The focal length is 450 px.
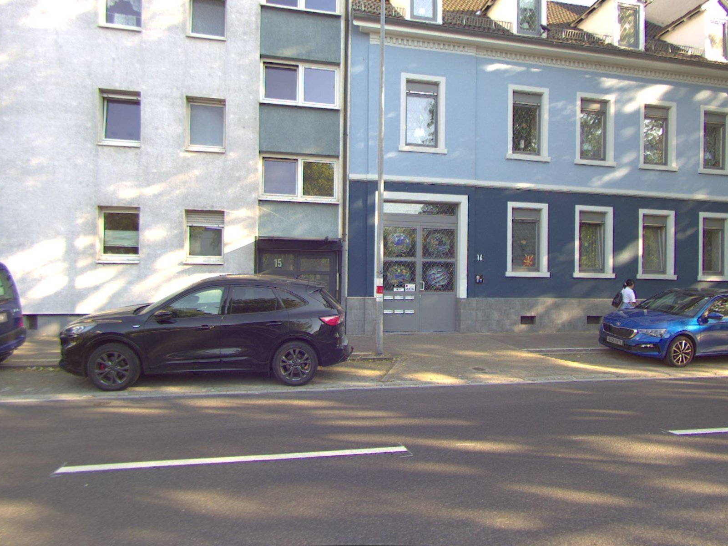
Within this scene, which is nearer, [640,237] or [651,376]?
[651,376]

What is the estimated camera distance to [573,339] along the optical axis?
446 inches

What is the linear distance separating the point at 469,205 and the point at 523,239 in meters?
2.15

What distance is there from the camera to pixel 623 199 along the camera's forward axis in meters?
14.0

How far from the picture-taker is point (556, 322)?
13397mm

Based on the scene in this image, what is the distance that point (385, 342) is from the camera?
1027 centimetres

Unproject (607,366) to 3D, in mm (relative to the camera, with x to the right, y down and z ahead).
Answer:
(4642, 1710, 8538)

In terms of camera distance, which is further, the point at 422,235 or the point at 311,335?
the point at 422,235

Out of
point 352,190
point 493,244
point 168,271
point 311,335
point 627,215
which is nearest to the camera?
point 311,335

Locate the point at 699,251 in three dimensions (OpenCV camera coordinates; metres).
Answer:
(12.32, -0.74, 16.48)

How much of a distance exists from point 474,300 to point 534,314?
6.43ft

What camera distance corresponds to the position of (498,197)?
13112mm

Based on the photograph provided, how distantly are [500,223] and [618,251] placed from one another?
410 cm

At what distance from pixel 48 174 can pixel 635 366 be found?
1354cm

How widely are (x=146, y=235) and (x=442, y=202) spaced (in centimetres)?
803

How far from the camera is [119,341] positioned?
269 inches

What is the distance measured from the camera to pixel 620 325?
31.5 feet

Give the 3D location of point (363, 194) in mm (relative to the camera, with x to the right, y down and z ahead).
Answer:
(-28, -2074, 12267)

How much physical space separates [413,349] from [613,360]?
413 cm

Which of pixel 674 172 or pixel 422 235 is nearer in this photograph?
pixel 422 235

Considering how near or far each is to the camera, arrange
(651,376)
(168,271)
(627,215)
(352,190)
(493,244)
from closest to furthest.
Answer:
(651,376) < (168,271) < (352,190) < (493,244) < (627,215)

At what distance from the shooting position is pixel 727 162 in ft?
48.7

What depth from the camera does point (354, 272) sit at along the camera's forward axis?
40.2 feet
